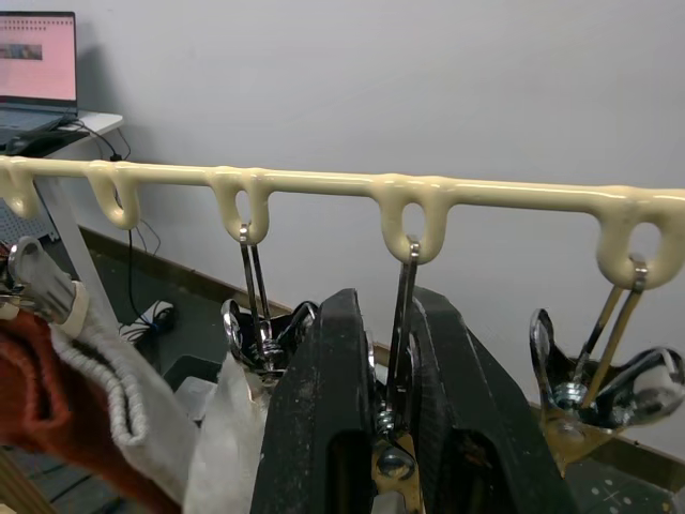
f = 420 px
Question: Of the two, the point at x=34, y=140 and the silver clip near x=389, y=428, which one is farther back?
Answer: the point at x=34, y=140

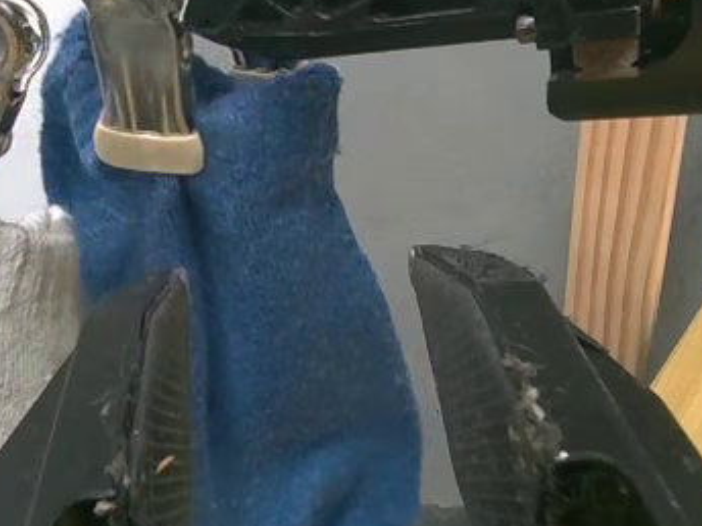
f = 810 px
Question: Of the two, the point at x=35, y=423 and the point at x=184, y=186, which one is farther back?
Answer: the point at x=184, y=186

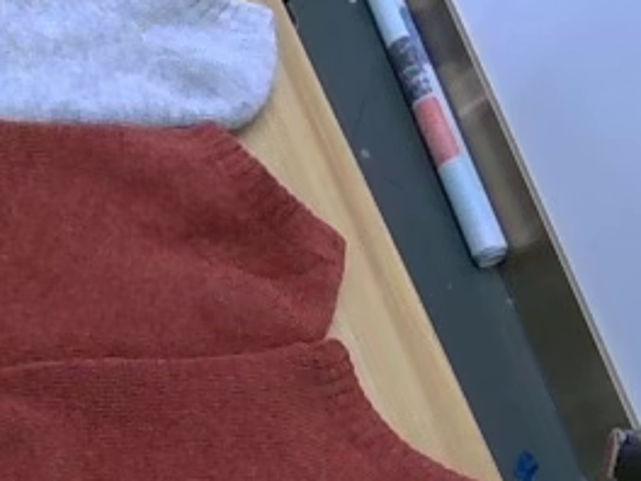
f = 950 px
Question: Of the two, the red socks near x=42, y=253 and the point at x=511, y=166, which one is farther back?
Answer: the point at x=511, y=166

